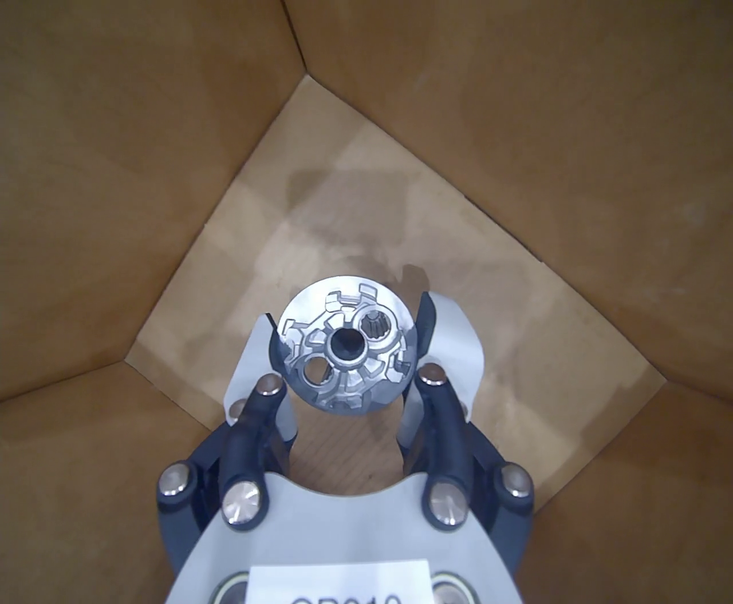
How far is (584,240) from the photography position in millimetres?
115

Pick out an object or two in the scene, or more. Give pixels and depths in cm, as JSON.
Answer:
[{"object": "bare box floor", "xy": [354, 189], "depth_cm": 16.2}, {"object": "round metal disc", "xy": [345, 353], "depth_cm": 10.4}]

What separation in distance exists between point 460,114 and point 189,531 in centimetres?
15.0

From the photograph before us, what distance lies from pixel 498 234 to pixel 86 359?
24.4 centimetres

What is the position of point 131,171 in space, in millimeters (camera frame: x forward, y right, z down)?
(100, -90, -50)

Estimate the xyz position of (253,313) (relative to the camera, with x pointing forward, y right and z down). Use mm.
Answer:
(174, -71, 8)

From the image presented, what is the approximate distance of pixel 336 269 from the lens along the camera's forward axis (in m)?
0.17

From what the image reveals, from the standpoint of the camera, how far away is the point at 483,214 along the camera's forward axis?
0.523 ft

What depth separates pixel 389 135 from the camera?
156 mm

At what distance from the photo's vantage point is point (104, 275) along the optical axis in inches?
4.72

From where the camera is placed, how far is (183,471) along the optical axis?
66 mm

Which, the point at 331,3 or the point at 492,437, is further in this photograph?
the point at 492,437

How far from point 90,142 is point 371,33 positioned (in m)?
0.10

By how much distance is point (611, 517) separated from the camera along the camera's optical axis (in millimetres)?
145

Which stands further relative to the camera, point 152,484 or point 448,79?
point 152,484

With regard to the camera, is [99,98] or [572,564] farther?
[572,564]

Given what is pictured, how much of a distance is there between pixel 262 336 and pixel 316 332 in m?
0.02

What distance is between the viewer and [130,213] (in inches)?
4.39
